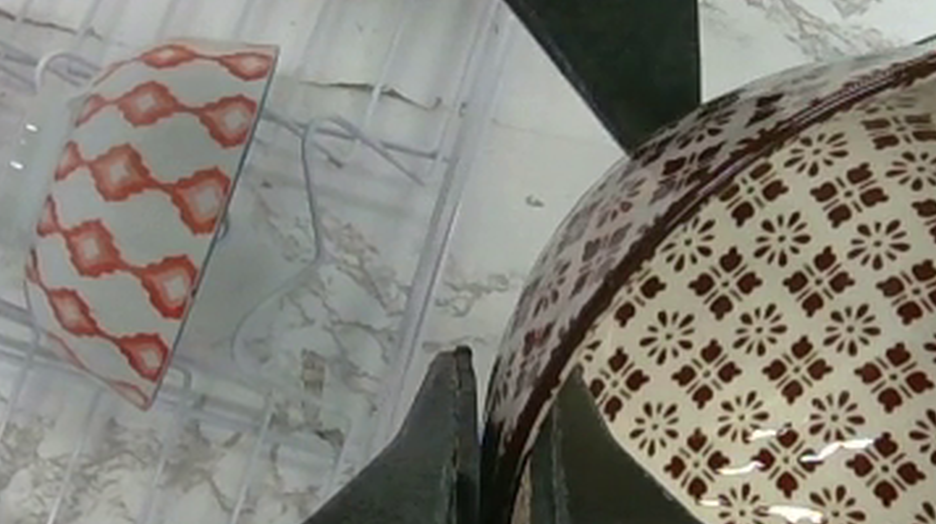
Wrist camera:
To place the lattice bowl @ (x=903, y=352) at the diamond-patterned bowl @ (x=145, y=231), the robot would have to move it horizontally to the left in the image.
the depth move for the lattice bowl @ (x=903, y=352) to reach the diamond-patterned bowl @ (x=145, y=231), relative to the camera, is farther
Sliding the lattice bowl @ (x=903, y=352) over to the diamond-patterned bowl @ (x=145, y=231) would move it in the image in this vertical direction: up.
